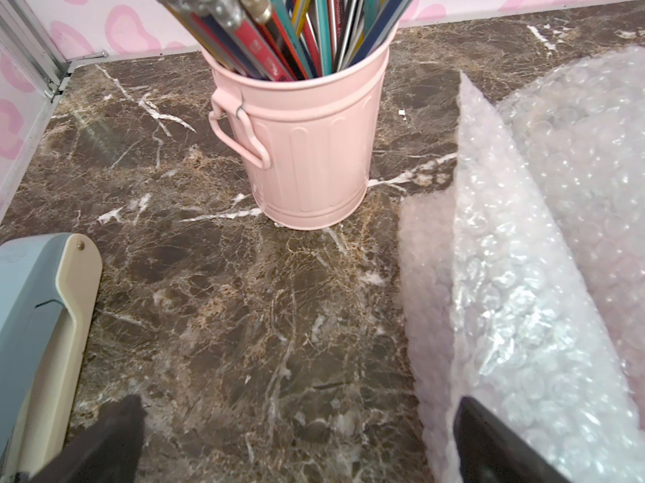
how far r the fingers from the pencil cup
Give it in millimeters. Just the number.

111

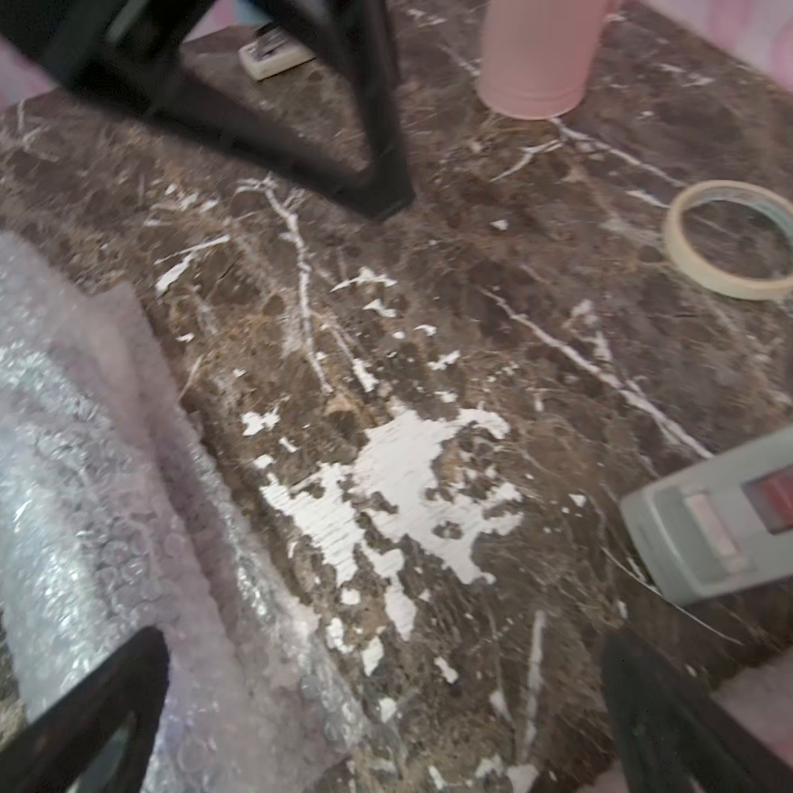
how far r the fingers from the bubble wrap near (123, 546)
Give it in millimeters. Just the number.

137

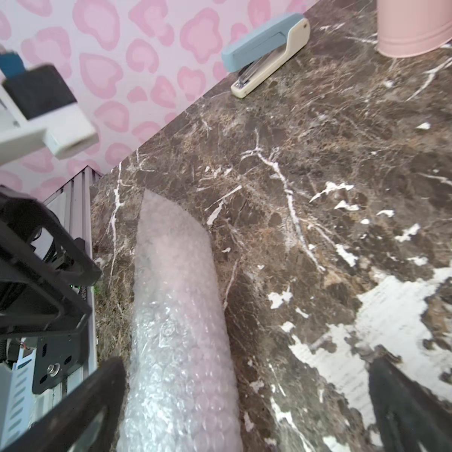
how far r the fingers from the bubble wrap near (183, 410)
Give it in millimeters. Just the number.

85

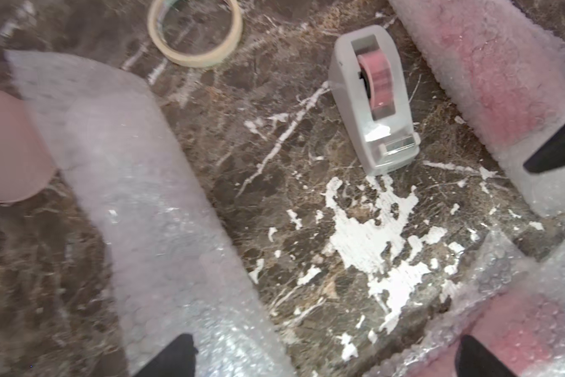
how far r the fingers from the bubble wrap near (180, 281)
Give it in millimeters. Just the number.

150

